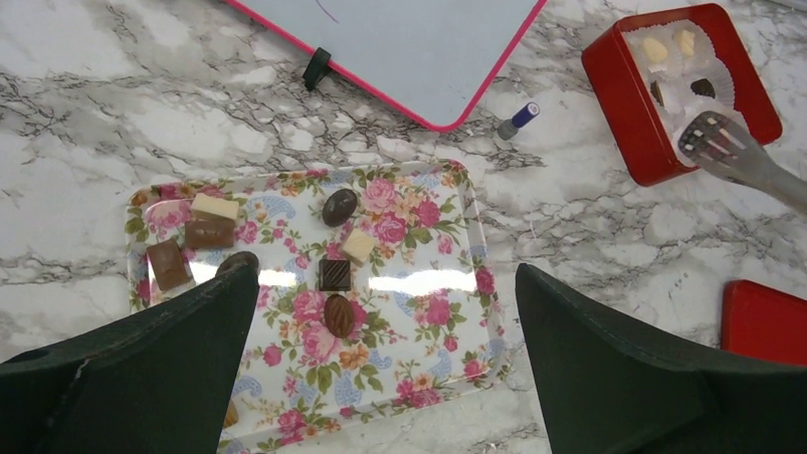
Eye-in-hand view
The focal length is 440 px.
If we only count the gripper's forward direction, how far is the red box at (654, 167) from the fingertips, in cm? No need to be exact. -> approximately 26cm
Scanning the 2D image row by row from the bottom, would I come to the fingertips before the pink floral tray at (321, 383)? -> no
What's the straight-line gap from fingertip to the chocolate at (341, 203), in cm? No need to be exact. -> approximately 23cm
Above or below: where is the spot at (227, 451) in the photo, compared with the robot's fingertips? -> below
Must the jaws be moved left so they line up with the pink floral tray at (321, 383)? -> yes
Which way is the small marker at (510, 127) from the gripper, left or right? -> right
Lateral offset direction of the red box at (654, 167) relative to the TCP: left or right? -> right
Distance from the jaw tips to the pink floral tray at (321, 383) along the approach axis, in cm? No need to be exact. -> approximately 4cm
